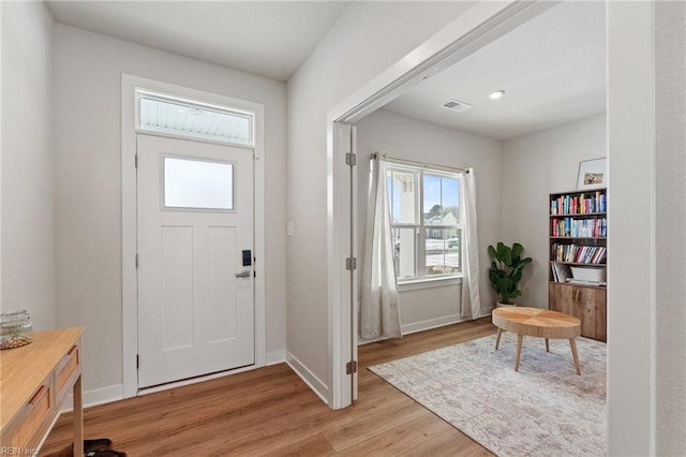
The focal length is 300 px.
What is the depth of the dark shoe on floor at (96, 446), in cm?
178.6
